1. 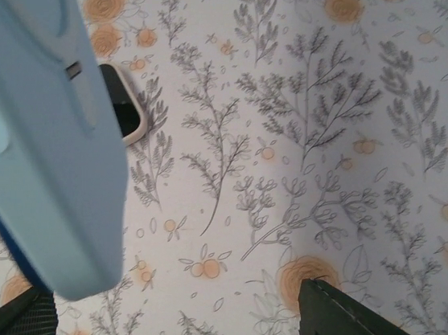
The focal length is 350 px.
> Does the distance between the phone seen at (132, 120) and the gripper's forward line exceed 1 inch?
Yes.
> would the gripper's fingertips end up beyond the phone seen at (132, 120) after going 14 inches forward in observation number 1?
Yes.
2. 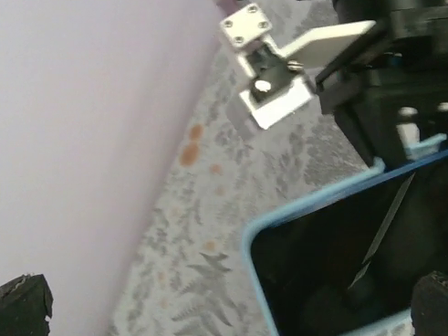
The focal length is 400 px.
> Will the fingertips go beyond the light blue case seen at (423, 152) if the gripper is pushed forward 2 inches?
No.
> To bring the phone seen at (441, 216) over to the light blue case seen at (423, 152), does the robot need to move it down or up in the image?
Up.
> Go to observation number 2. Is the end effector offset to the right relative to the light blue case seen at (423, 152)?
No.
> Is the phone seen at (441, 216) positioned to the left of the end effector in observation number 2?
No.
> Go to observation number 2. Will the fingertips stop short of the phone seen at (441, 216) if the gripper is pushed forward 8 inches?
No.
